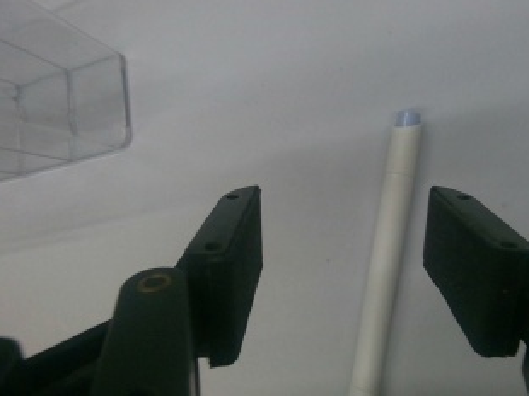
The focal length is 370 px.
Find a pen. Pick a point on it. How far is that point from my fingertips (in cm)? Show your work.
Where the fingertips would meet: at (334, 212), depth: about 11.2 cm
Pen: at (386, 243), depth: about 16.1 cm
Ahead = object depth - fingertip depth = 16.1 - 11.2 = 4.9 cm
Right of the fingertips: about 2.7 cm
Down from the fingertips: about 1.6 cm
Total distance = sqrt(ahead^2 + right^2 + down^2) = sqrt(4.9^2 + 2.7^2 + 1.6^2) = 5.8 cm
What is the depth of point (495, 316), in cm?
6.2
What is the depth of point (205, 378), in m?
0.182
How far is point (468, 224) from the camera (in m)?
0.072
